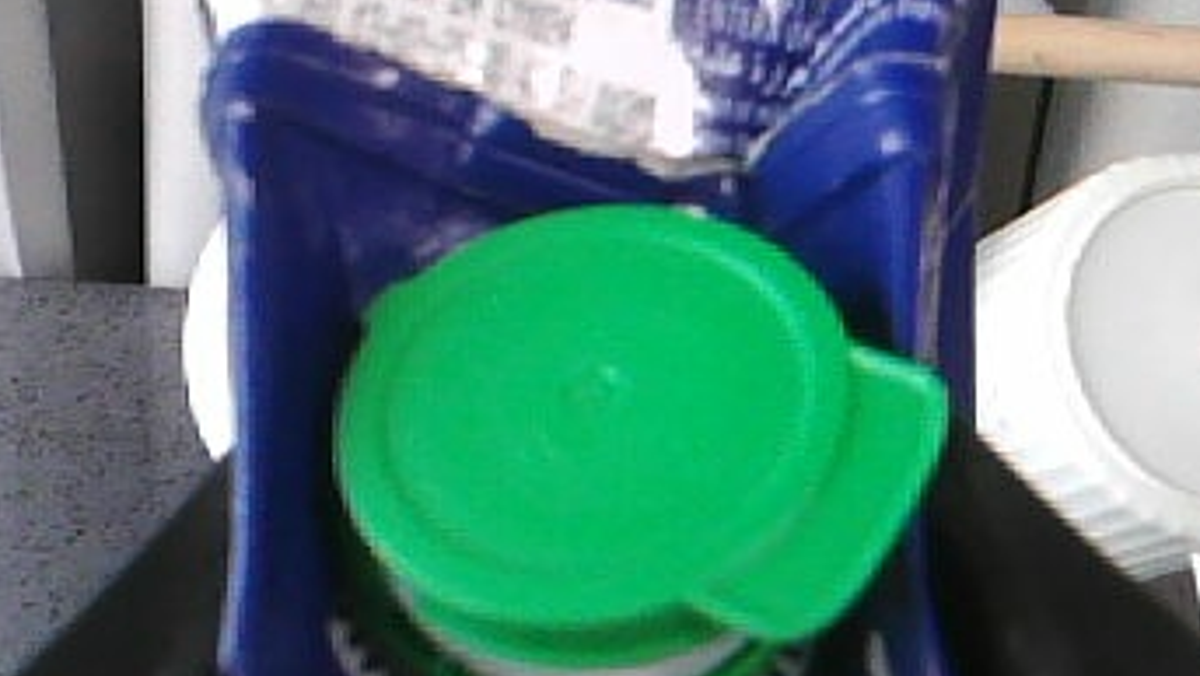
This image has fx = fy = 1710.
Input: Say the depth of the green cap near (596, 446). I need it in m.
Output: approximately 0.089 m
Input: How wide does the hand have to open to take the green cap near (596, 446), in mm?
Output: approximately 32 mm
